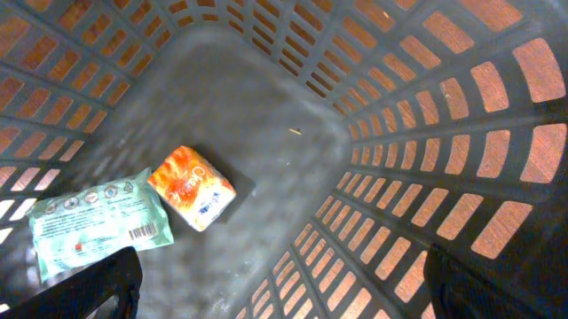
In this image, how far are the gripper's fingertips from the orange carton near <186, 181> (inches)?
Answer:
8.3 inches
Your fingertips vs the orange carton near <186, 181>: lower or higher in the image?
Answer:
lower
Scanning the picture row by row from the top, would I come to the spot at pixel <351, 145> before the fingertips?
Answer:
yes
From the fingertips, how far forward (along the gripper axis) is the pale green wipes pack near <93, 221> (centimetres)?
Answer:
14.7 centimetres
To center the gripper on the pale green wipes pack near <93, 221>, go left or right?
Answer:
left
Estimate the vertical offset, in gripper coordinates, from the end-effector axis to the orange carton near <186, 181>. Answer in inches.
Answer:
down by 2.8 inches
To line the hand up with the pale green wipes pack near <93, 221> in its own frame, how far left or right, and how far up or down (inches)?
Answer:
left by 7.2 inches, then down by 4.0 inches
